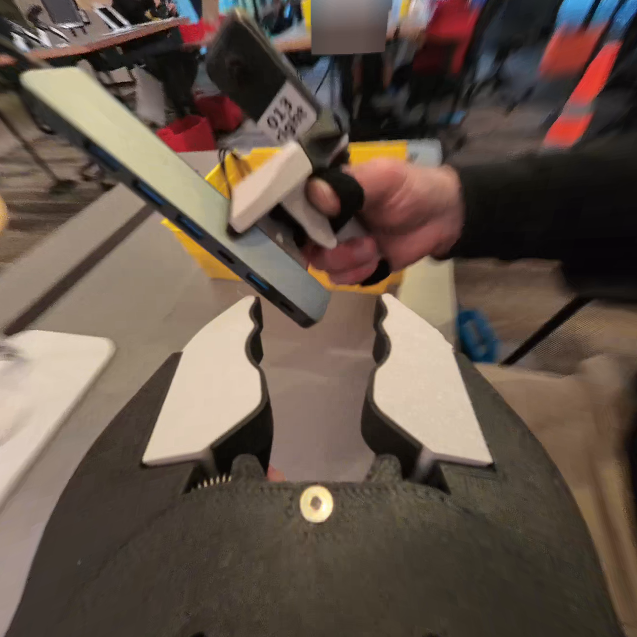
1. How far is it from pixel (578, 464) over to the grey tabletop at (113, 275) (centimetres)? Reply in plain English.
Between pixel (578, 464) and the grey tabletop at (113, 275), the distance is 63.1 cm.
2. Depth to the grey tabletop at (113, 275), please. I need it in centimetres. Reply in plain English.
The camera is separated from the grey tabletop at (113, 275) by 44.0 cm.
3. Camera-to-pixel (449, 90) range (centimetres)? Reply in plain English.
The range from the camera to pixel (449, 90) is 170.4 cm.
